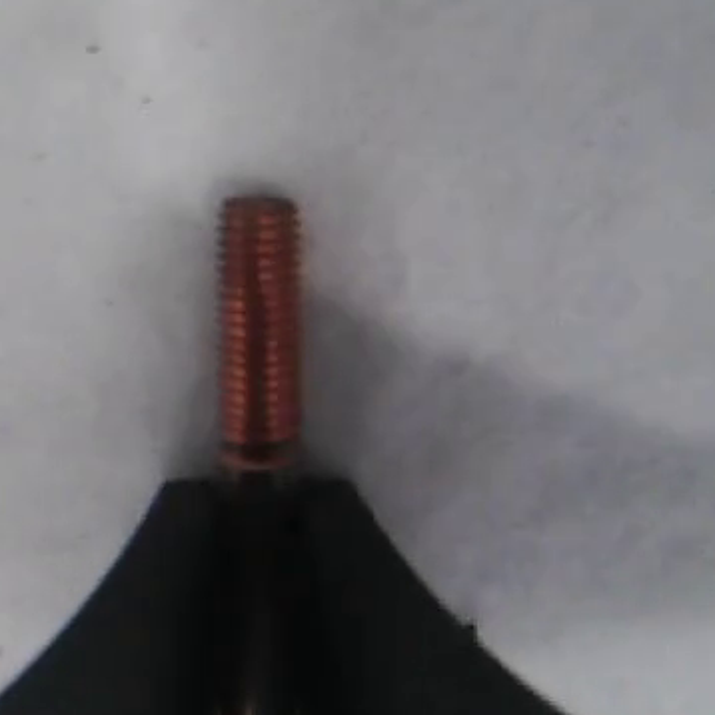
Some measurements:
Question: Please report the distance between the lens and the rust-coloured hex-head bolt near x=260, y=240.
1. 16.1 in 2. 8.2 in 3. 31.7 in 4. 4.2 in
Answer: 4.

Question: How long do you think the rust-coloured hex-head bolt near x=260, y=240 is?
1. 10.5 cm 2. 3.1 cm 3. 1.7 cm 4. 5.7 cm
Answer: 2.

